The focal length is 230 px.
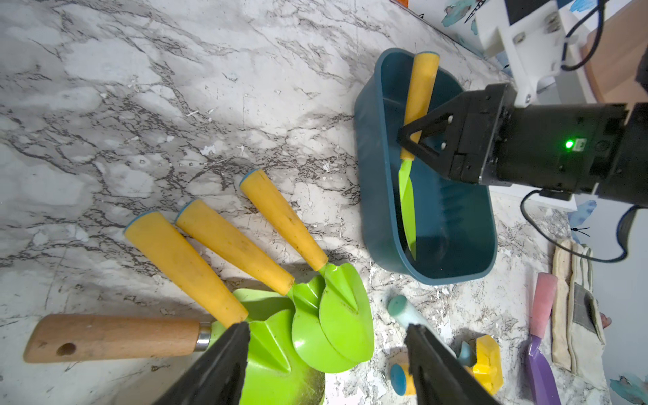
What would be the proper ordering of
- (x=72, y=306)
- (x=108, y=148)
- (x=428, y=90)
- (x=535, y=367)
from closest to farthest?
(x=72, y=306)
(x=108, y=148)
(x=428, y=90)
(x=535, y=367)

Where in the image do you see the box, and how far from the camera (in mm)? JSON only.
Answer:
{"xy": [364, 196], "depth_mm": 258}

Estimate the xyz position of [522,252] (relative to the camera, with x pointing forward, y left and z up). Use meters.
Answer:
(0.423, -0.365, -0.081)

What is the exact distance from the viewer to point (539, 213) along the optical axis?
0.485 metres

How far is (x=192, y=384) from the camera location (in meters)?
0.062

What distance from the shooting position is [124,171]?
177 millimetres

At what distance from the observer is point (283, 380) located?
17.8 cm

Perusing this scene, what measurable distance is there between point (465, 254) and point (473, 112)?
18.3 centimetres

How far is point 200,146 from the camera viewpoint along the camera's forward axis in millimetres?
205

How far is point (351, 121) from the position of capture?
0.955ft

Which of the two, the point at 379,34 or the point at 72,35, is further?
the point at 379,34

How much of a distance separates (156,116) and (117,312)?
0.478 ft

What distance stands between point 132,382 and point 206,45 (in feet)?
0.896

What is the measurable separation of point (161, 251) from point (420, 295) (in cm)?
27.9

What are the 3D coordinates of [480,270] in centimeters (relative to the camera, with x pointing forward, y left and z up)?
(24.4, -16.5, -6.4)

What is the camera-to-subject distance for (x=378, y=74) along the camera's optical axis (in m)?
0.232

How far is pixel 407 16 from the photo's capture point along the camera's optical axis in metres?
0.398

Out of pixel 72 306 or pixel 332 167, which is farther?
pixel 332 167
